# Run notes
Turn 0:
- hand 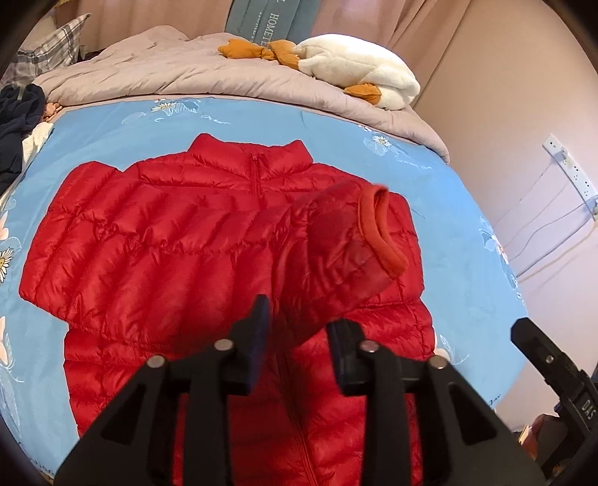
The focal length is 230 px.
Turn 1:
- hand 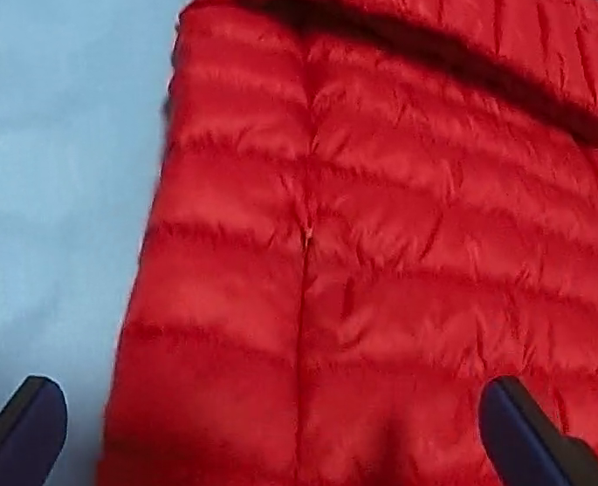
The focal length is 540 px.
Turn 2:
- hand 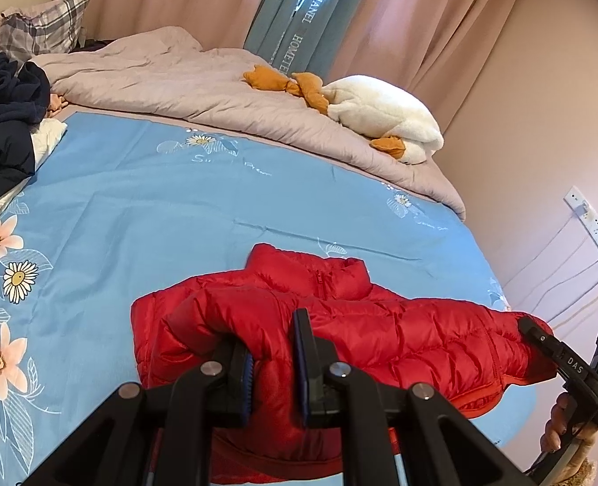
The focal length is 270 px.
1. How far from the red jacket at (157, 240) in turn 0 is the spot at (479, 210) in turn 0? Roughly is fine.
82 centimetres
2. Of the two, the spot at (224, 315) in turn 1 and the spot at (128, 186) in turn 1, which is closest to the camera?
the spot at (224, 315) in turn 1
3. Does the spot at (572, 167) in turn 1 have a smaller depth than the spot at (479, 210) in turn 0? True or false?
true
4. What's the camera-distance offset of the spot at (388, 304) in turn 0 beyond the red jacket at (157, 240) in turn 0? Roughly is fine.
7 centimetres
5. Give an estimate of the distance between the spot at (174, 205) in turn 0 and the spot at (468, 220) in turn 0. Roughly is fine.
65 centimetres
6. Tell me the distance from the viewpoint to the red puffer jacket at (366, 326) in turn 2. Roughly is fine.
13 centimetres
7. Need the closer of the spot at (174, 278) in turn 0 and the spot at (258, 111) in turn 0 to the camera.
the spot at (174, 278) in turn 0
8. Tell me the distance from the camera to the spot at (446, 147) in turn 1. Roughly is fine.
22 centimetres
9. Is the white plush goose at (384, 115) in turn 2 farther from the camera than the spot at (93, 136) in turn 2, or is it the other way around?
the white plush goose at (384, 115) in turn 2
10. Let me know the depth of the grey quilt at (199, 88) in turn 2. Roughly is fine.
64 centimetres
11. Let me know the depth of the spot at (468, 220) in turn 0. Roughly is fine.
50 centimetres
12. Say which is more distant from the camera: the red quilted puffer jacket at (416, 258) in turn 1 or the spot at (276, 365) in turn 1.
the red quilted puffer jacket at (416, 258) in turn 1
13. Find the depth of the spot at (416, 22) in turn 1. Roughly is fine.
22 centimetres
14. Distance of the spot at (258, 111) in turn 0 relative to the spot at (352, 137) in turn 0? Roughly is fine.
24 centimetres
